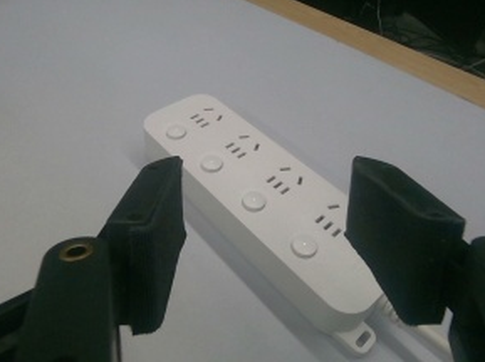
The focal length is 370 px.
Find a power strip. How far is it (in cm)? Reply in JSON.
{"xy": [274, 206], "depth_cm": 22.3}
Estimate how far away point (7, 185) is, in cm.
26.6
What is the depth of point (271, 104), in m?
0.345
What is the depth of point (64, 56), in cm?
39.1
